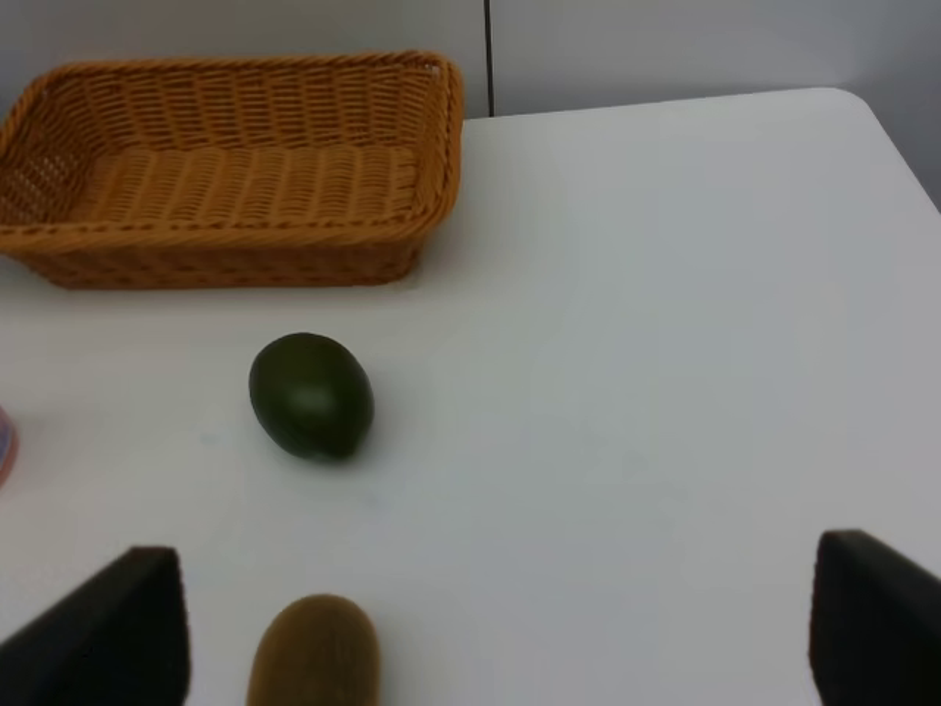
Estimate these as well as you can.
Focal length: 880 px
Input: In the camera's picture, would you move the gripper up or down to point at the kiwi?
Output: Go down.
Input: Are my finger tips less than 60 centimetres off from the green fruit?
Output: yes
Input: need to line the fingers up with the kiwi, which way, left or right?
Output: Pretty sure it's left.
